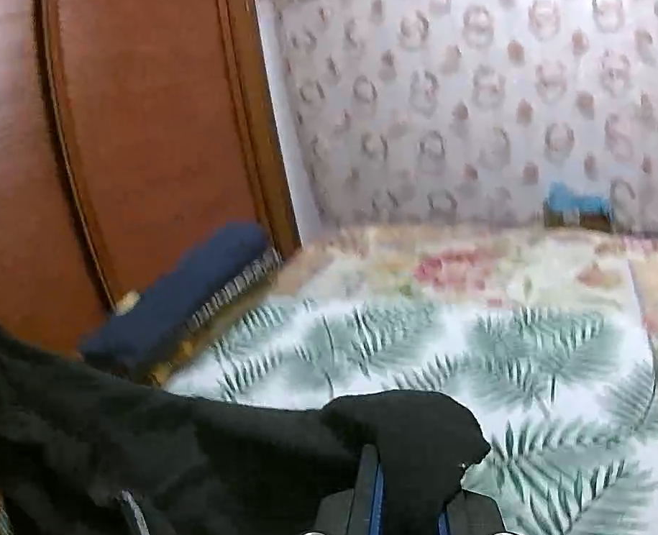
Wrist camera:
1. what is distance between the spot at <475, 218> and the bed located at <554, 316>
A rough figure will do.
About 1.9m.
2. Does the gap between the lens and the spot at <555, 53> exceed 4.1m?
No.
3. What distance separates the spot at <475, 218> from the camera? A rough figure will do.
2.3m, roughly.
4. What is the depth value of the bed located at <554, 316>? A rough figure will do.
0.5m from the camera.
